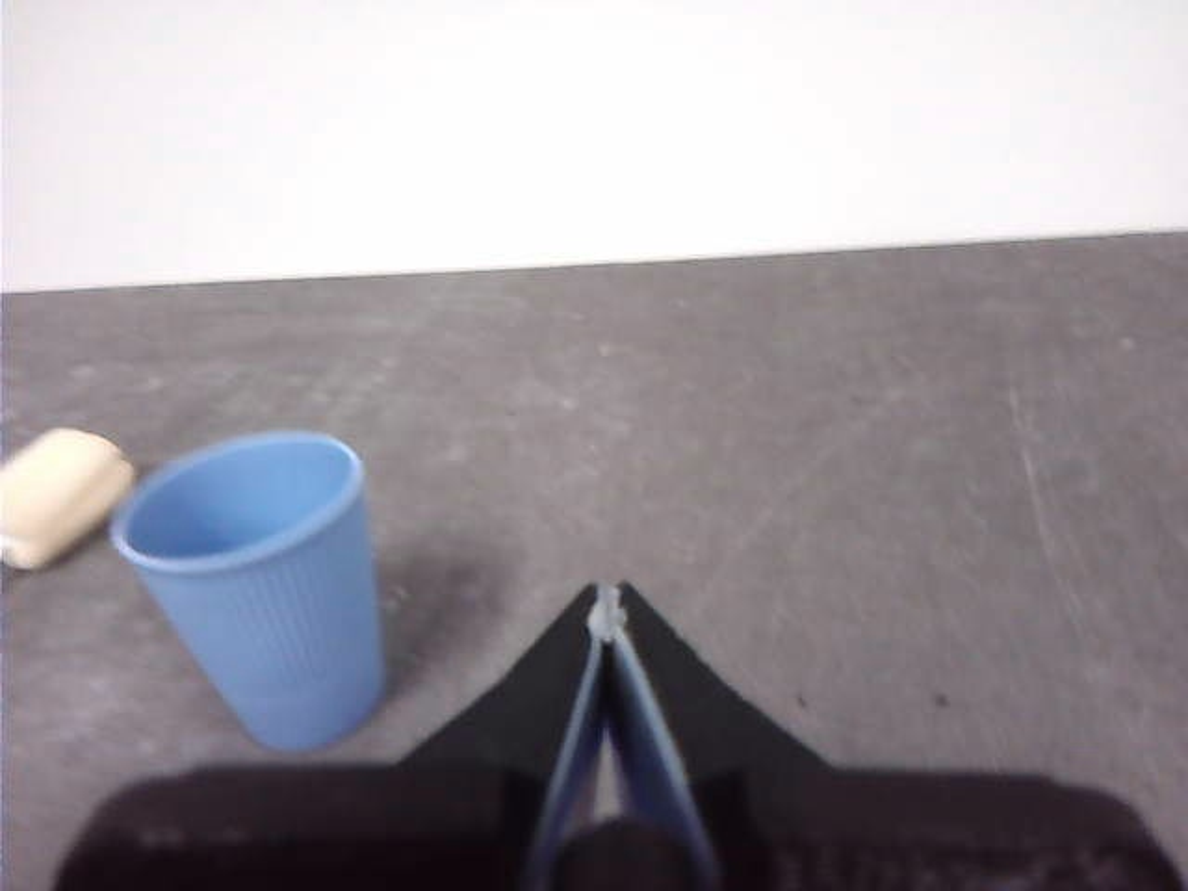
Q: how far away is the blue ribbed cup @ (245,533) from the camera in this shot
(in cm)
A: 34.1 centimeters.
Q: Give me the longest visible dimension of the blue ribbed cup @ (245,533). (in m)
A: 0.120 meters.
